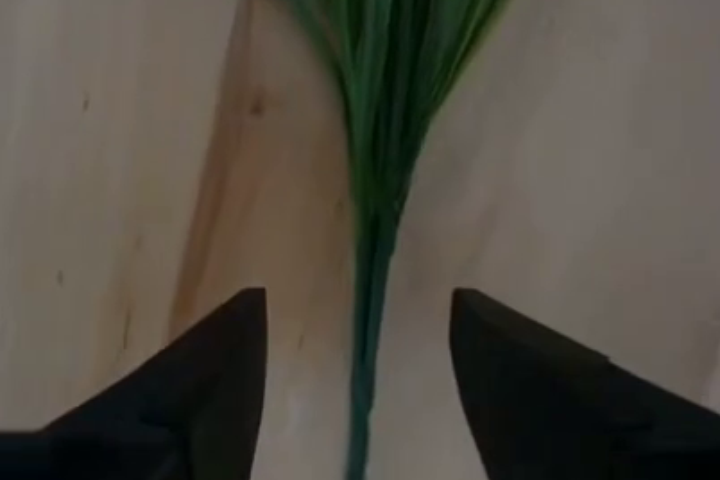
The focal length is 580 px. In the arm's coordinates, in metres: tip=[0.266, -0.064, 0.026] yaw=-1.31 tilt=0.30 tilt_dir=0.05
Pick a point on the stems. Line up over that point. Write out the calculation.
Stems: pixel (364, 303)
Going straight down, the gripper lands at: (345, 290)
Error right in the image ~ 0.004 m
Error up in the image ~ -0.003 m
Image right, in the arm's axes = (cos(yaw), sin(yaw)) = (cos(-1.31), sin(-1.31)) = (0.258, -0.966)
Image up, in the arm's axes = (-sin(yaw), cos(yaw)) = (0.966, 0.258)
Move = error right * image right + error up * image up = 0.004 * (0.258, -0.966) + (-0.003) * (0.966, 0.258) = (-0.002, -0.005) m
Goal = tip + move = (0.266, -0.064) + (-0.002, -0.005) = (0.264, -0.069) m
Length of the move = sqrt((-0.002)**2 + (-0.005)**2) = 0.005 m
Lined up to begin with (within 0.02 m)? 0.005 < 0.02, so yes
